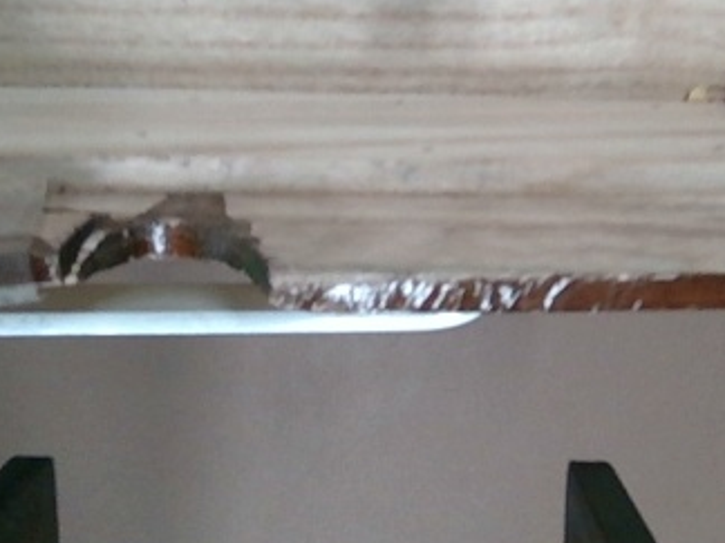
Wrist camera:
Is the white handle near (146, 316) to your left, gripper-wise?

Yes.

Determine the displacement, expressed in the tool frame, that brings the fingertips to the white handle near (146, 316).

Left: 0.041 m; up: 0.028 m; forward: 0.041 m.

